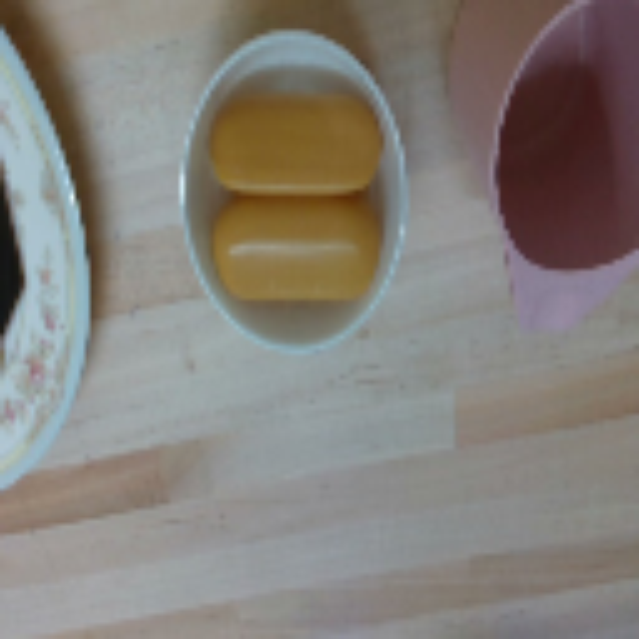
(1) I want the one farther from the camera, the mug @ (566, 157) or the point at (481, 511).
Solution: point at (481, 511)
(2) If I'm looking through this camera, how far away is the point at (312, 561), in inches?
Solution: 17.3
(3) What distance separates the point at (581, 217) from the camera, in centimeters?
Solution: 28.5
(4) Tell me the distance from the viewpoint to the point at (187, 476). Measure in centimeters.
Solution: 41.3
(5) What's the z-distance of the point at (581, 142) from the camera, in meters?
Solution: 0.317
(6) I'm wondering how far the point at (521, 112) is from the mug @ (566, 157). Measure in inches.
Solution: 1.3
